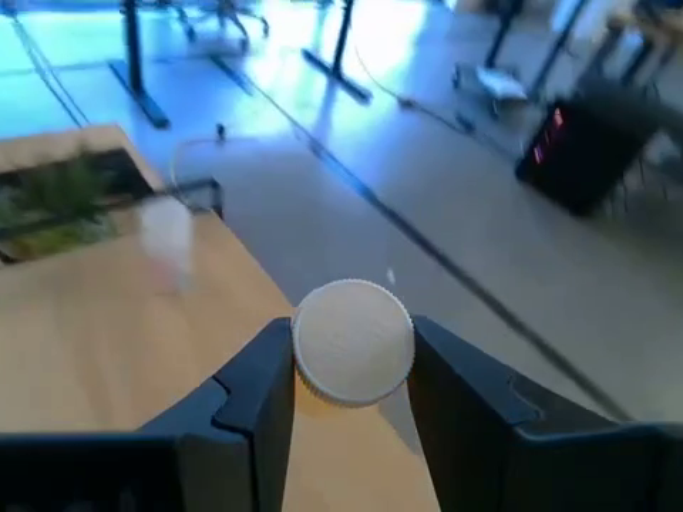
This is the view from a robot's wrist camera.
Estimate how far from the lens the surface at (475, 33) is. Answer in cm.
469
Less than 80 centimetres from the camera: is that where the surface at (635, 414) is? Yes or no?
No
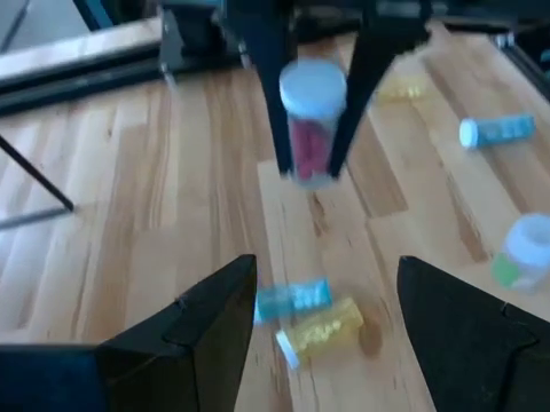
Estimate how far from the lens the surface at (240, 127) is. Answer in cm.
44
Less than 50 centimetres from the camera: is that where the surface at (170, 218) is? Yes or no?
Yes
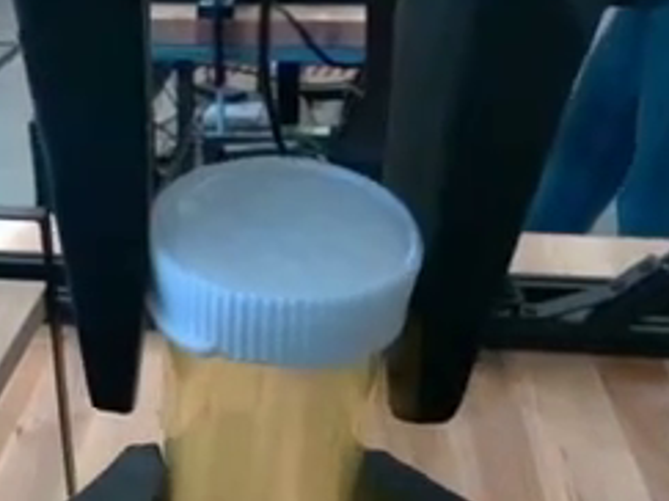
Estimate how far from the lens the surface at (61, 86) is. Answer in cm.
8
Less than 110 centimetres from the camera: is that where the surface at (469, 466) is? Yes or no?
Yes
